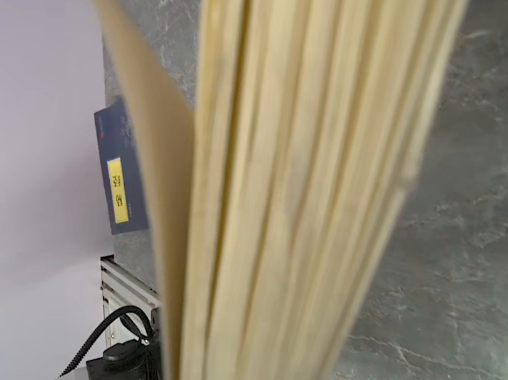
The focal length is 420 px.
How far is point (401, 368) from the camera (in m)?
0.322
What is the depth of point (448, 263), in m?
0.285
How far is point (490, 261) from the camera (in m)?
0.263
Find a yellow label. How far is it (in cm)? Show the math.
Position in the image: (115, 163)
Edges: (113, 159), (122, 222)
Apparent size = √((122 − 113)² + (222 − 159)²) = 64 px
Real size ≈ 9.4 cm
Distance = focal length × real size / apparent size = 420 × 9.4 / 64 = 61.7 cm
